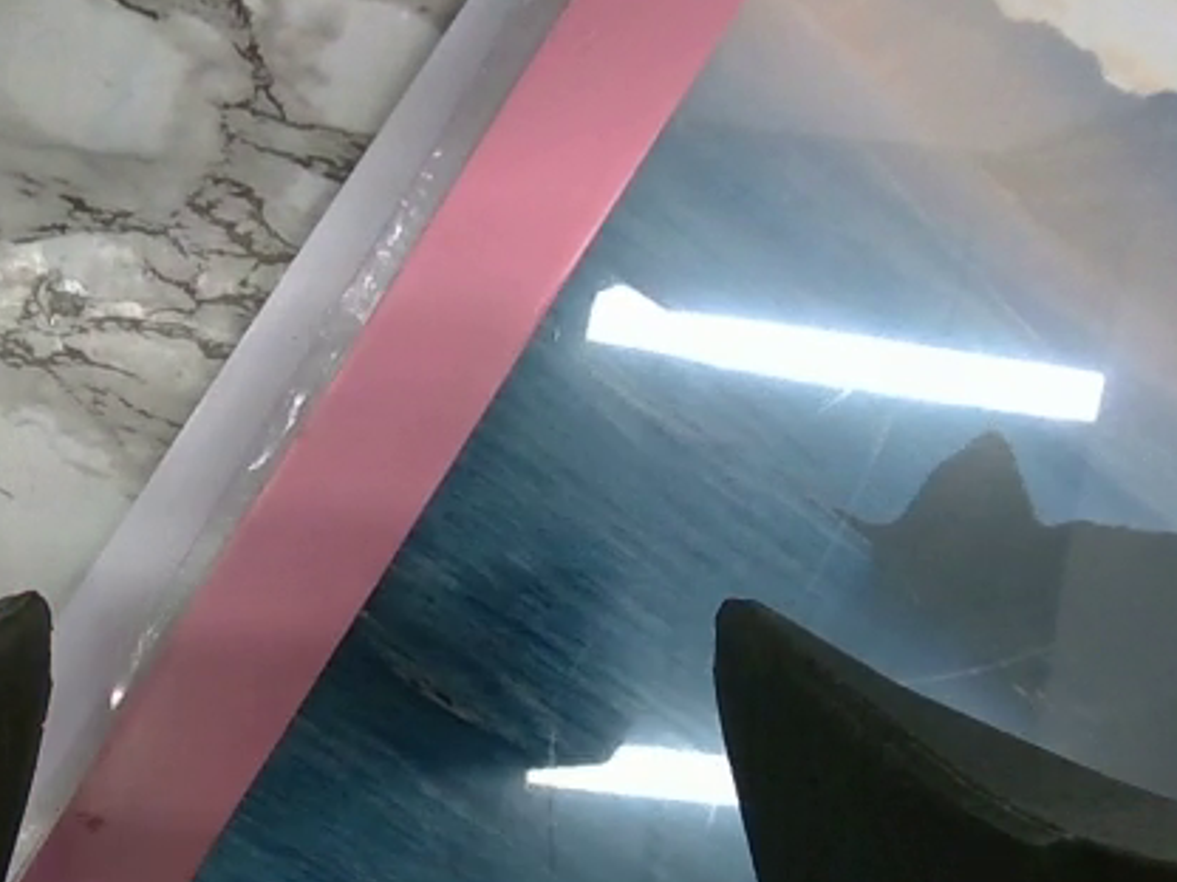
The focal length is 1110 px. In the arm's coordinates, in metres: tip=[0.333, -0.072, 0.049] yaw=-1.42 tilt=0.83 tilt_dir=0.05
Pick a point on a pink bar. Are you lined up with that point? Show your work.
Pink bar: pixel (199, 727)
Spot straight below the gripper: (378, 619)
Offset right in the picture ≈ -0.024 m
Offset up in the picture ≈ -0.014 m
Picture right, in the arm's axes = (cos(yaw), sin(yaw)) = (cos(-1.42), sin(-1.42)) = (0.150, -0.989)
Picture up, in the arm's axes = (-sin(yaw), cos(yaw)) = (0.989, 0.150)
Move = offset right * picture right + offset up * picture up = -0.024 * (0.150, -0.989) + (-0.014) * (0.989, 0.150) = (-0.017, 0.022) m
Goal = tip + move = (0.333, -0.072) + (-0.017, 0.022) = (0.316, -0.050) m
Distance to move = sqrt((-0.017)^2 + 0.022^2) = 0.028 m
Lined up (within 0.02 m)? 0.028 >= 0.02, so no
